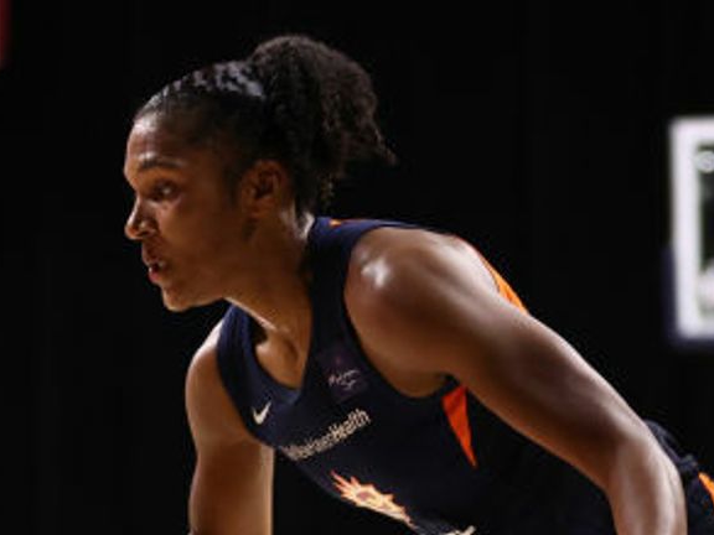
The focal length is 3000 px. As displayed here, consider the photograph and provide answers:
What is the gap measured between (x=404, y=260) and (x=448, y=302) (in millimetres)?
148

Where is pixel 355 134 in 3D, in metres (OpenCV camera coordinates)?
(0.00, -0.18, 4.02)

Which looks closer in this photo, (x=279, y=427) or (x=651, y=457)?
(x=651, y=457)

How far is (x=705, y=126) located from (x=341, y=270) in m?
7.47

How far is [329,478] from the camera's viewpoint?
4067 mm

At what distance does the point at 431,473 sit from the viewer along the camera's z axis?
3794mm

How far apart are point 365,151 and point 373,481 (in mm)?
463

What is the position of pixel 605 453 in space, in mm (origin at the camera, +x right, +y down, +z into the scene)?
(266, 199, 3202)

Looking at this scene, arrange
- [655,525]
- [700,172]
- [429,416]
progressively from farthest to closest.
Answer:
[700,172] → [429,416] → [655,525]

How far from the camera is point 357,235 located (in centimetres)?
378

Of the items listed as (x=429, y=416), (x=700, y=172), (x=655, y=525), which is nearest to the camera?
(x=655, y=525)

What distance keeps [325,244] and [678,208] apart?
288 inches

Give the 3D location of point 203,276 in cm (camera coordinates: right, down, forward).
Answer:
(-20, 1, 386)

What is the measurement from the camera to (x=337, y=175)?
4091 millimetres

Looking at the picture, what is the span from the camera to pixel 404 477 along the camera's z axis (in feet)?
12.6

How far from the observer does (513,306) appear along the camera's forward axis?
11.3ft

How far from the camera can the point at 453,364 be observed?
11.1 feet

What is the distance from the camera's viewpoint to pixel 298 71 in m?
3.89

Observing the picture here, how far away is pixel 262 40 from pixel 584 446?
26.3 feet

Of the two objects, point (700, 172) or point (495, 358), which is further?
point (700, 172)

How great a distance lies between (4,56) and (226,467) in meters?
6.92

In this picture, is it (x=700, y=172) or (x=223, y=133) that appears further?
(x=700, y=172)

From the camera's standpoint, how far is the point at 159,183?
378cm
